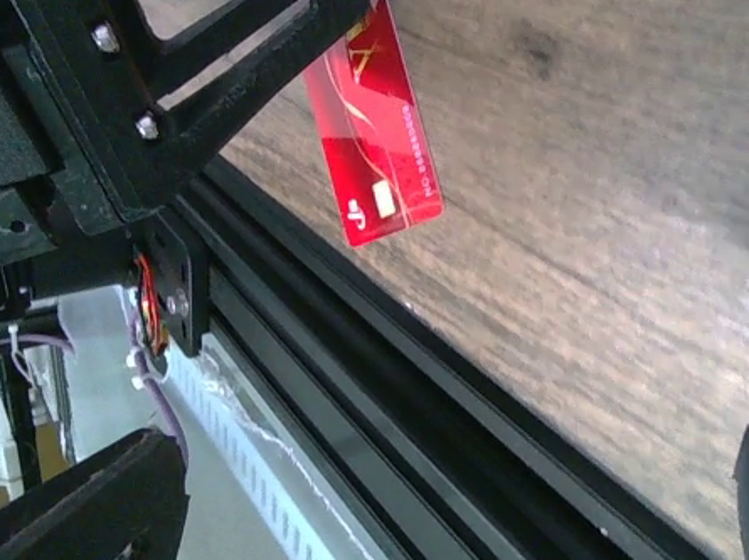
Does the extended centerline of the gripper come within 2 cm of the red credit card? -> No
